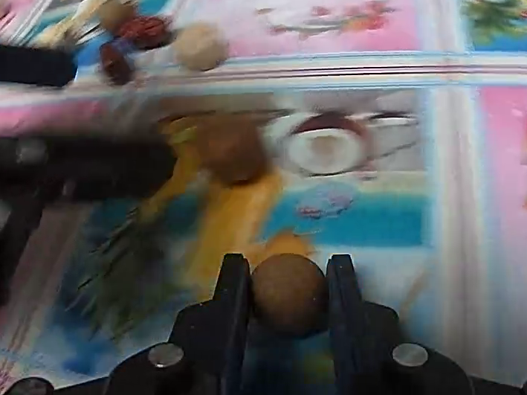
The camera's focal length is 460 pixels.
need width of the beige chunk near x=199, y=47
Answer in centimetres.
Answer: Roughly 2.4 cm
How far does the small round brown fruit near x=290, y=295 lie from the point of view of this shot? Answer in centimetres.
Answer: Roughly 10.5 cm
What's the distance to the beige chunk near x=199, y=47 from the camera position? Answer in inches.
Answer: Roughly 7.9 in
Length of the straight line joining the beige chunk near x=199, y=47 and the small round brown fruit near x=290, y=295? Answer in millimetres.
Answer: Roughly 132 mm
